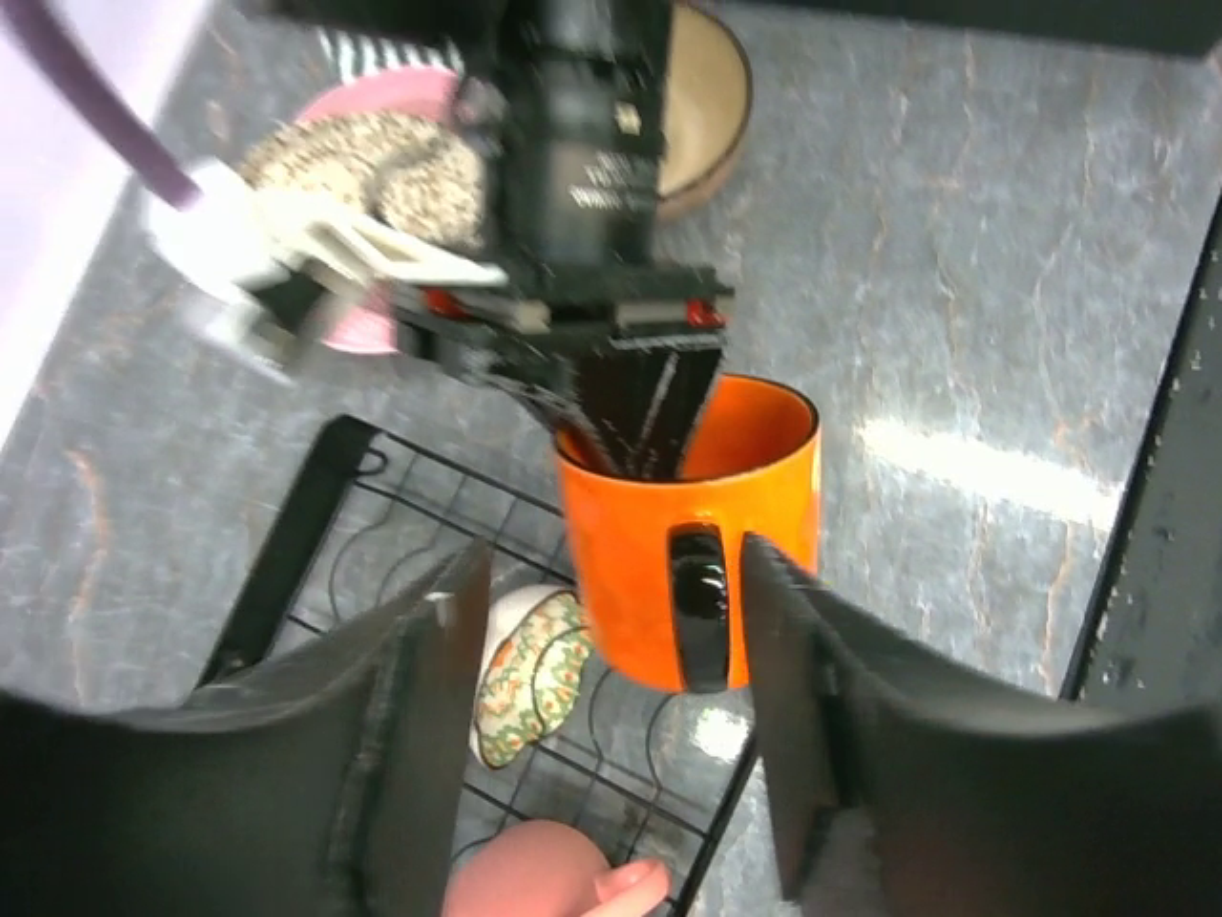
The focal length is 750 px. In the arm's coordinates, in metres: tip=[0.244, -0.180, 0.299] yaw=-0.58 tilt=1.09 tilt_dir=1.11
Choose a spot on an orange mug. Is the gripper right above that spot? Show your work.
Orange mug: pixel (655, 545)
Where the gripper would land: (664, 570)
Error right in the image ≈ -0.005 m
Error up in the image ≈ 0.008 m
Image right, in the arm's axes = (cos(yaw), sin(yaw)) = (cos(-0.58), sin(-0.58)) = (0.836, -0.548)
Image up, in the arm's axes = (-sin(yaw), cos(yaw)) = (0.548, 0.836)
Move = error right * image right + error up * image up = -0.005 * (0.836, -0.548) + 0.008 * (0.548, 0.836) = (0.000, 0.009) m
New position = tip + move = (0.244, -0.180) + (0.000, 0.009) = (0.244, -0.171) m
Length of the move = sqrt(0.000^2 + 0.009^2) = 0.009 m
Lined up (within 0.02 m)? 0.009 < 0.02, so yes
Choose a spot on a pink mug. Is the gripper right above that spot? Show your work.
Pink mug: pixel (541, 868)
Where the gripper would land: (664, 570)
Error right in the image ≈ -0.087 m
Error up in the image ≈ -0.129 m
Image right, in the arm's axes = (cos(yaw), sin(yaw)) = (cos(-0.58), sin(-0.58)) = (0.836, -0.548)
Image up, in the arm's axes = (-sin(yaw), cos(yaw)) = (0.548, 0.836)
Move = error right * image right + error up * image up = -0.087 * (0.836, -0.548) + (-0.129) * (0.548, 0.836) = (-0.143, -0.060) m
New position = tip + move = (0.244, -0.180) + (-0.143, -0.060) = (0.101, -0.240) m
Length of the move = sqrt((-0.143)^2 + (-0.060)^2) = 0.155 m
Lined up (within 0.02 m)? 0.155 >= 0.02, so no
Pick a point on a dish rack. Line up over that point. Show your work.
Dish rack: pixel (646, 768)
Where the gripper would land: (664, 570)
Error right in the image ≈ -0.053 m
Error up in the image ≈ -0.098 m
Image right, in the arm's axes = (cos(yaw), sin(yaw)) = (cos(-0.58), sin(-0.58)) = (0.836, -0.548)
Image up, in the arm's axes = (-sin(yaw), cos(yaw)) = (0.548, 0.836)
Move = error right * image right + error up * image up = -0.053 * (0.836, -0.548) + (-0.098) * (0.548, 0.836) = (-0.098, -0.053) m
New position = tip + move = (0.244, -0.180) + (-0.098, -0.053) = (0.146, -0.233) m
Length of the move = sqrt((-0.098)^2 + (-0.053)^2) = 0.111 m
Lined up to begin with (within 0.02 m)? 0.111 >= 0.02, so no
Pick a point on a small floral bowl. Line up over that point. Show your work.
Small floral bowl: pixel (541, 644)
Where the gripper would land: (664, 570)
Error right in the image ≈ -0.111 m
Error up in the image ≈ -0.030 m
Image right, in the arm's axes = (cos(yaw), sin(yaw)) = (cos(-0.58), sin(-0.58)) = (0.836, -0.548)
Image up, in the arm's axes = (-sin(yaw), cos(yaw)) = (0.548, 0.836)
Move = error right * image right + error up * image up = -0.111 * (0.836, -0.548) + (-0.030) * (0.548, 0.836) = (-0.109, 0.036) m
New position = tip + move = (0.244, -0.180) + (-0.109, 0.036) = (0.135, -0.144) m
Length of the move = sqrt((-0.109)^2 + 0.036^2) = 0.115 m
Lined up to begin with (within 0.02 m)? 0.115 >= 0.02, so no
